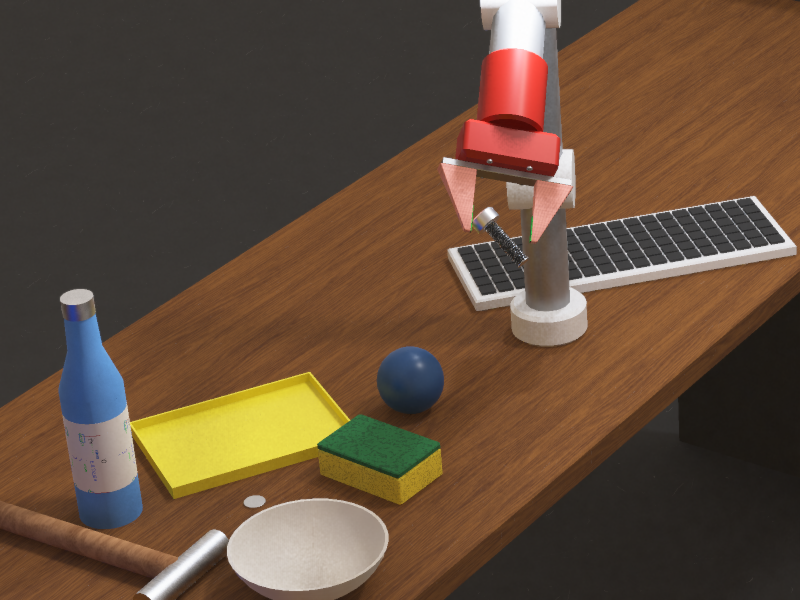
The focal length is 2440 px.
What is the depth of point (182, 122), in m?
4.96
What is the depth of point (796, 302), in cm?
349.9
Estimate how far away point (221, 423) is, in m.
2.42
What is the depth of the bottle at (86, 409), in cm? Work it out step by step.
Physical span ≈ 5.9 cm
Edges: (62, 414), (126, 403)
Span in the image = √((126 − 62)² + (414 − 403)²) = 65 px
Distance from the camera = focal length × physical span ÷ span in the image = 2440 × 5.9 ÷ 65 = 221.5 cm
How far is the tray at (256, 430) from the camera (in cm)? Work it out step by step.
Physical span ≈ 20.1 cm
Edges: (149, 461), (339, 407)
Span in the image = √((339 − 149)² + (461 − 407)²) = 198 px
Distance from the camera = focal length × physical span ÷ span in the image = 2440 × 20.1 ÷ 198 = 247.7 cm
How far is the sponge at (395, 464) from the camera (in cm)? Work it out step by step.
Physical span ≈ 11.1 cm
Edges: (326, 437), (434, 479)
Span in the image = √((434 − 326)² + (479 − 437)²) = 116 px
Distance from the camera = focal length × physical span ÷ span in the image = 2440 × 11.1 ÷ 116 = 233.5 cm
